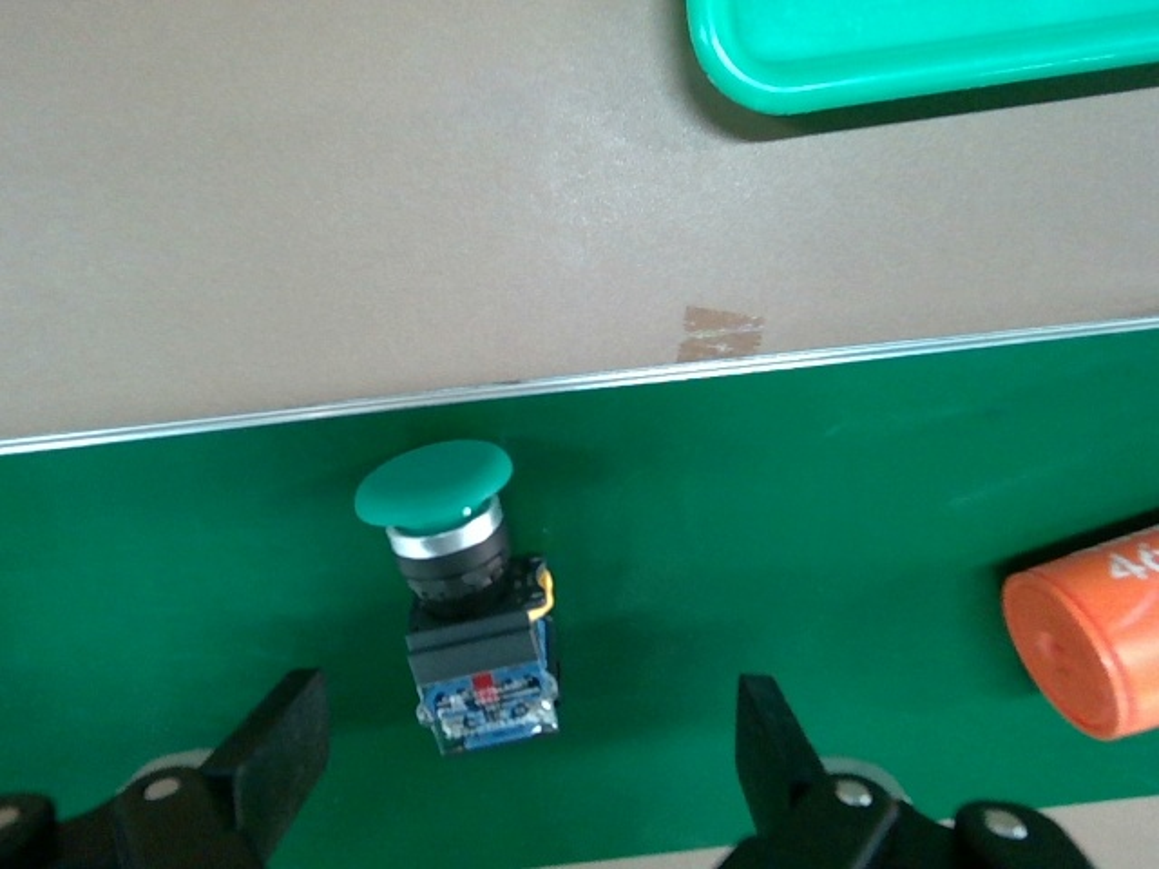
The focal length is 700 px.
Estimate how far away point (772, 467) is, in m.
0.20
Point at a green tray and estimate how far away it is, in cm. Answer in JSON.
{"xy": [779, 55], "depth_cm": 23.6}
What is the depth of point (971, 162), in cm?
24.8
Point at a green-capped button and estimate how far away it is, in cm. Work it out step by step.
Position in the image: (431, 487)
Edge pixels: (355, 511), (510, 467)
Size in the image = √((510 − 355)² + (511 − 467)²) = 161 px
Real size ≈ 3.9 cm
Distance = focal length × real size ÷ size in the image = 700 × 3.9 ÷ 161 = 17.0 cm
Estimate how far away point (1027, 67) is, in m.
0.22
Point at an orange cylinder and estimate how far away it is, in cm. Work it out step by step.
Position in the image: (1080, 611)
Edge pixels: (1081, 553), (1081, 728)
Size in the image = 728 − 553 = 175 px
Real size ≈ 4.7 cm
Distance = focal length × real size ÷ size in the image = 700 × 4.7 ÷ 175 = 18.8 cm
